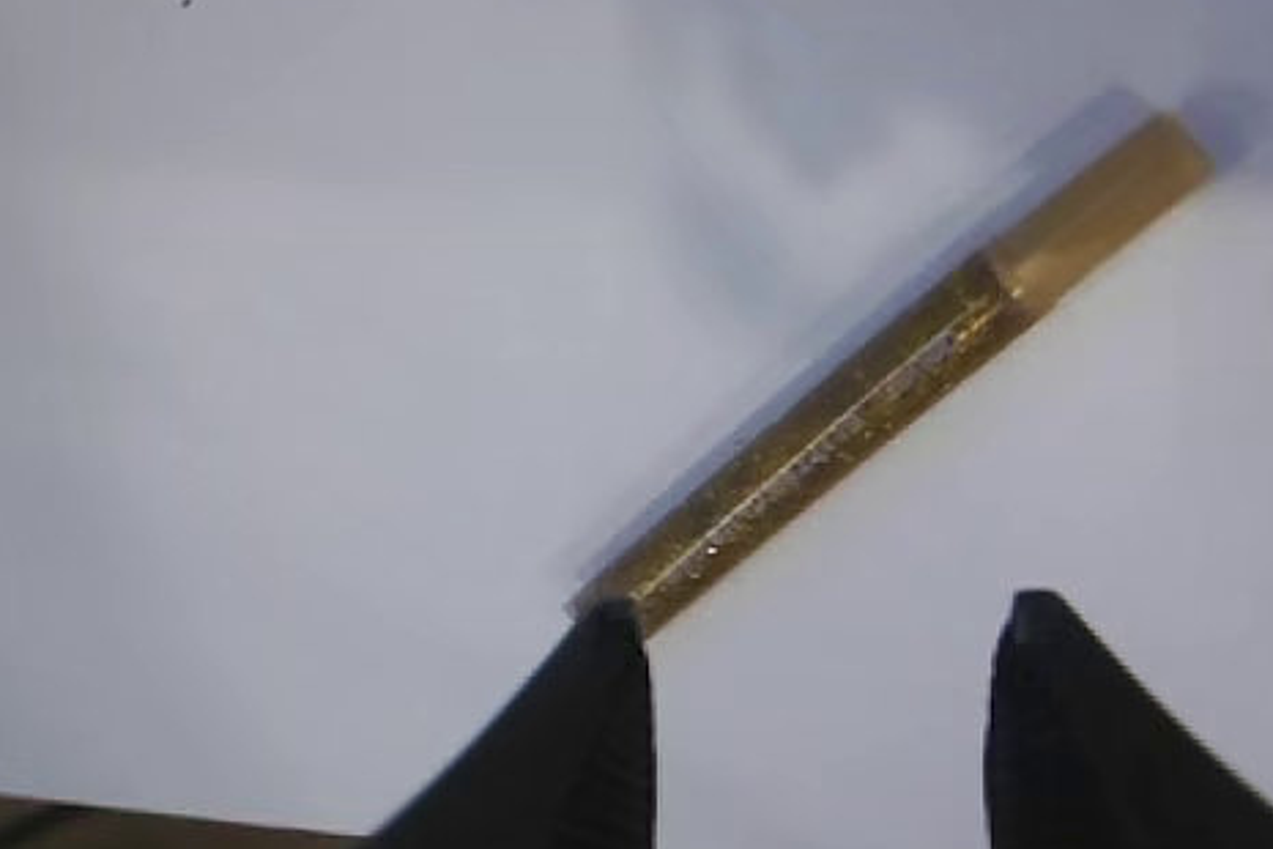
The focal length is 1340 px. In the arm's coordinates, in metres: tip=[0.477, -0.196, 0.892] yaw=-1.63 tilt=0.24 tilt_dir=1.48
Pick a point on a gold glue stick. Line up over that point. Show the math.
Gold glue stick: pixel (891, 379)
Where the gripper would land: (949, 271)
Offset right in the image ~ -0.008 m
Offset up in the image ~ -0.017 m
Image right, in the arm's axes = (cos(yaw), sin(yaw)) = (cos(-1.63), sin(-1.63)) = (-0.059, -0.998)
Image up, in the arm's axes = (-sin(yaw), cos(yaw)) = (0.998, -0.059)
Move = offset right * image right + offset up * image up = -0.008 * (-0.059, -0.998) + (-0.017) * (0.998, -0.059) = (-0.016, 0.009) m
Target = tip + move = (0.477, -0.196) + (-0.016, 0.009) = (0.461, -0.187) m
Length of the move = sqrt((-0.016)**2 + 0.009**2) = 0.018 m
Lined up before the move (within 0.02 m)? 0.018 < 0.02, so yes
